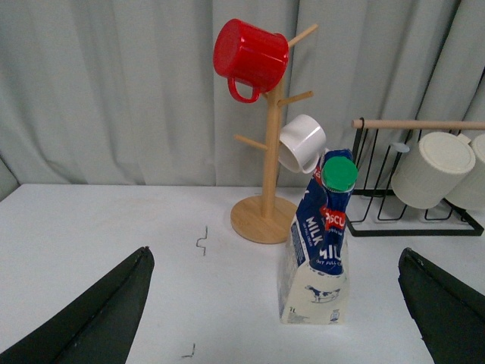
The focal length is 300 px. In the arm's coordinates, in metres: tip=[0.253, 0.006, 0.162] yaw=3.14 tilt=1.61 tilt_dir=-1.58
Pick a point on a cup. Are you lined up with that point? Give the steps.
Cup: at (250, 57)
Where the gripper would land, going straight down: below the image
Offset right in the image ≈ 0.001 m
Offset up in the image ≈ 0.296 m
Image right, in the arm's axes = (cos(yaw), sin(yaw)) = (cos(3.14), sin(3.14)) = (-1.000, 0.002)
Image up, in the arm's axes = (-sin(yaw), cos(yaw)) = (-0.002, -1.000)
Move = offset right * image right + offset up * image up = 0.001 * (-1.000, 0.002) + 0.296 * (-0.002, -1.000) = (-0.002, -0.296) m
New position = tip + move = (0.253, 0.006) + (-0.002, -0.296) = (0.251, -0.290) m
Length of the move = sqrt((-0.002)^2 + (-0.296)^2) = 0.296 m
Lined up (within 0.02 m)? 0.296 >= 0.02, so no
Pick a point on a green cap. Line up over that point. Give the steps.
Green cap: at (339, 168)
Where the gripper would land, going straight down: below the image
Offset right in the image ≈ 0.080 m
Offset up in the image ≈ 0.166 m
Image right, in the arm's axes = (cos(yaw), sin(yaw)) = (cos(3.14), sin(3.14)) = (-1.000, 0.002)
Image up, in the arm's axes = (-sin(yaw), cos(yaw)) = (-0.002, -1.000)
Move = offset right * image right + offset up * image up = 0.080 * (-1.000, 0.002) + 0.166 * (-0.002, -1.000) = (-0.080, -0.166) m
New position = tip + move = (0.253, 0.006) + (-0.080, -0.166) = (0.173, -0.160) m
Length of the move = sqrt((-0.080)^2 + (-0.166)^2) = 0.184 m
Lined up before moving (within 0.02 m)? 0.184 >= 0.02, so no
